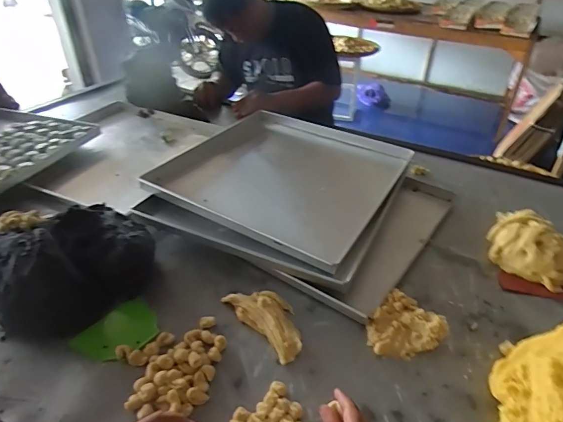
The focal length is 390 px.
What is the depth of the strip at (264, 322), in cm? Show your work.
Endpoints: (229, 294), (293, 361)
Physical size ≈ 16.4 cm
Size in the image = √((293 − 229)² + (361 − 294)²) = 93 px
Depth = focal length × physical size ÷ size in the image = 390 × 16.4 ÷ 93 = 68.8 cm
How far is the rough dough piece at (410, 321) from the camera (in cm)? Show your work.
Endpoints: (374, 312), (436, 349)
Physical size ≈ 12.4 cm
Size in the image = √((436 − 374)² + (349 − 312)²) = 72 px
Depth = focal length × physical size ÷ size in the image = 390 × 12.4 ÷ 72 = 67.2 cm
